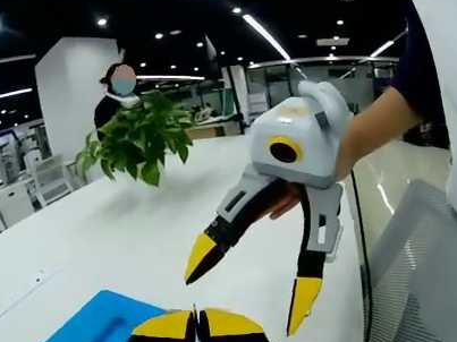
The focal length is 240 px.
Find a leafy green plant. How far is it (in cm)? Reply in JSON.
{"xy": [143, 133], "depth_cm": 62.4}
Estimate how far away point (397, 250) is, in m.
0.245
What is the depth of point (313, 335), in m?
0.228
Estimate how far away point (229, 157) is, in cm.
115.6
